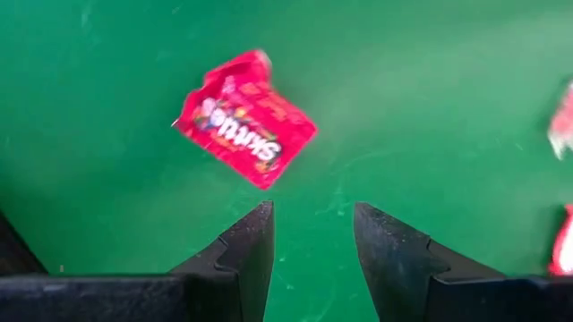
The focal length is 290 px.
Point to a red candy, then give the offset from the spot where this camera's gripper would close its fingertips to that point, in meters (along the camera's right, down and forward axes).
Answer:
[243, 119], offset (-0.039, -0.047, 0.076)

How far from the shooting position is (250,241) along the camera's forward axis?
7.2 cm

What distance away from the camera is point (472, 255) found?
0.282 meters

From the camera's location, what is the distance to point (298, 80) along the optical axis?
0.665 ft

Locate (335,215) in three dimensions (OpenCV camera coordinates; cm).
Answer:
(3.7, 4.1, 23.3)

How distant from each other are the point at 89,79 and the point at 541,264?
0.447 metres

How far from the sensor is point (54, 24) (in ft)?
0.526

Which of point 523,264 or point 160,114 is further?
point 523,264

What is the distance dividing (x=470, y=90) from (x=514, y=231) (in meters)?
0.158

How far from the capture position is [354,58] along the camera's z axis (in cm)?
21.0

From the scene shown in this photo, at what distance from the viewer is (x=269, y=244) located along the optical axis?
88mm

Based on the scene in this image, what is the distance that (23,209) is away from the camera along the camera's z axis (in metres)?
0.174

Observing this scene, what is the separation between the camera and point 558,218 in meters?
0.304

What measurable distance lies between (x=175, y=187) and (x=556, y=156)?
353 mm

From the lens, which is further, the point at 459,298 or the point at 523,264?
the point at 523,264

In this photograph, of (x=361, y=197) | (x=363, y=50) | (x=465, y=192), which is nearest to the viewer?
(x=363, y=50)

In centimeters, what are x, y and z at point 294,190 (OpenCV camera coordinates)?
(0.4, 2.0, 21.9)

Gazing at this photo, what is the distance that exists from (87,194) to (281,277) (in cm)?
15.0
